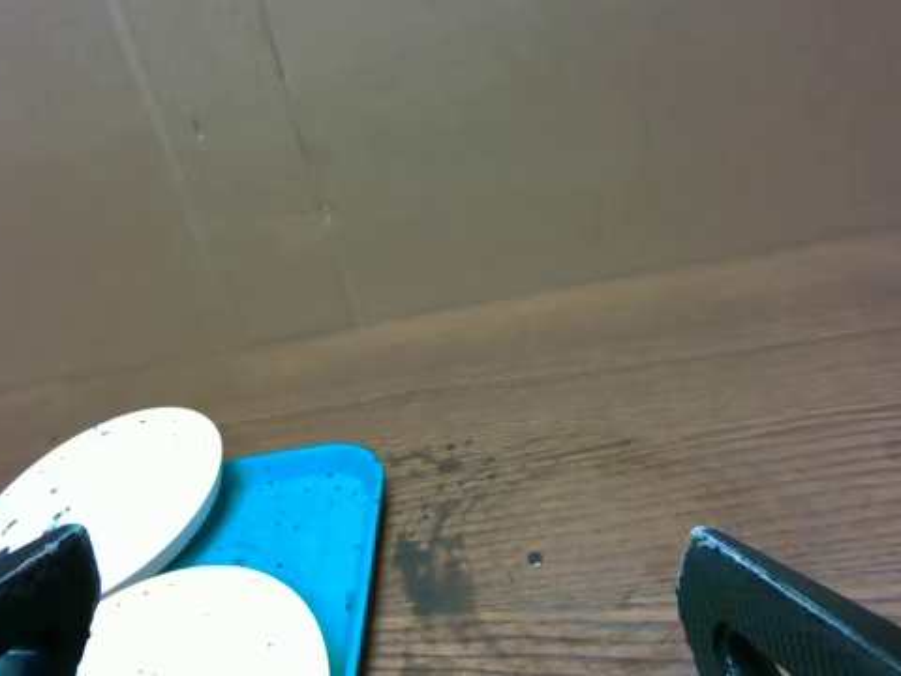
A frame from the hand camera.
fingertips to the light blue plate at 291,519 under 6 in?
=> No
lateral offset of the white plate at 124,481 from the gripper fingers, in inches? Reply in plain English.
=> Compared with the fingertips, the white plate at 124,481 sits off to the side by 7.9 in to the left.
What forward distance along the approach axis separates the fingertips from the white plate at 124,481, in inches? Reply in plain English.
=> The fingertips would draw level with the white plate at 124,481 after a forward move of 11.9 in.
